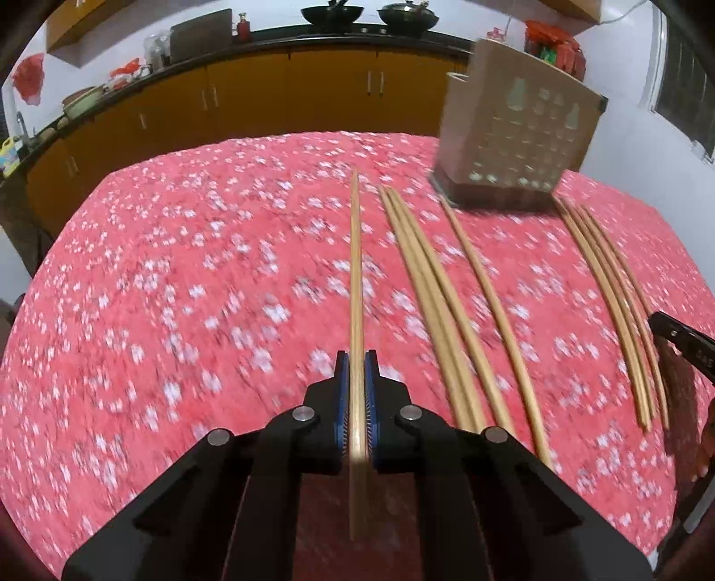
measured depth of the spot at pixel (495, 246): 18.8 cm
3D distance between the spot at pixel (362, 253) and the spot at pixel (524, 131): 16.0 cm
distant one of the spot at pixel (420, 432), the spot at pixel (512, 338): the spot at pixel (512, 338)
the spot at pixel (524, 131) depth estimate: 15.6 cm
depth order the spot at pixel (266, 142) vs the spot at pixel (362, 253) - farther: the spot at pixel (266, 142)
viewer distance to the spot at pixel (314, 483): 9.4 cm
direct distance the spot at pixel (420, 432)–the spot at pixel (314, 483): 6.3 cm
